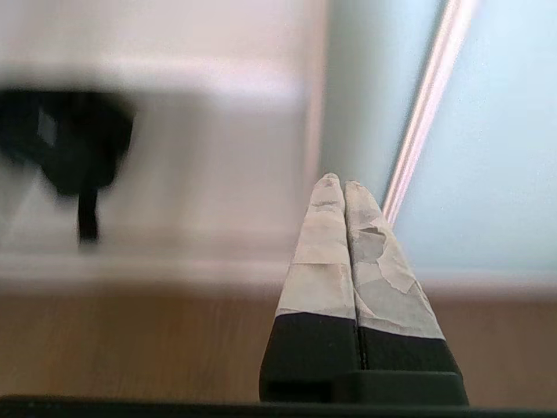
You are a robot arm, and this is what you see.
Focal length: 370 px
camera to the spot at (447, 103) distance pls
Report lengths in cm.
45.9cm
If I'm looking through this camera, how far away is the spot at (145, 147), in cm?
112.3cm
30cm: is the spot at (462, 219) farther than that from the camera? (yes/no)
yes
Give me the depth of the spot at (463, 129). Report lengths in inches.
19.1in
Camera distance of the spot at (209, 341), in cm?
86.2cm
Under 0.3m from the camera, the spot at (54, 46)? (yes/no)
no
